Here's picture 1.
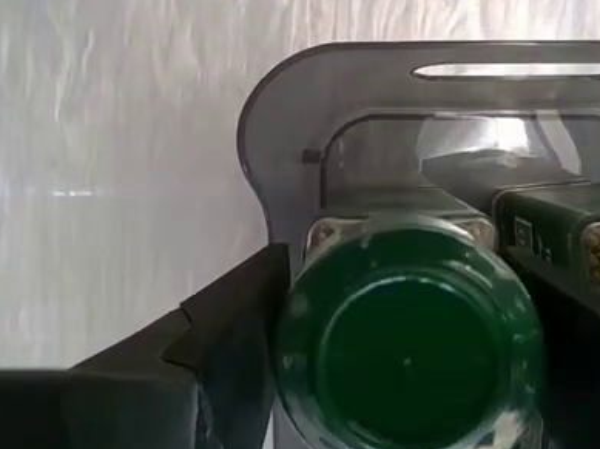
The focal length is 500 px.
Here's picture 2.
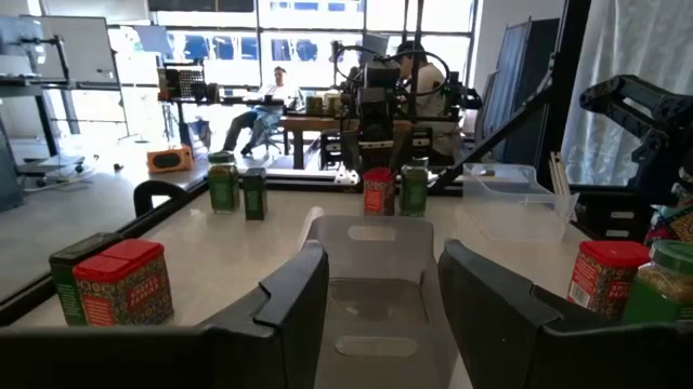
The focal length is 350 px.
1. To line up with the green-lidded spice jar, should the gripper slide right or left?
right
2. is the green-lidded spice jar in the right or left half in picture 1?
right
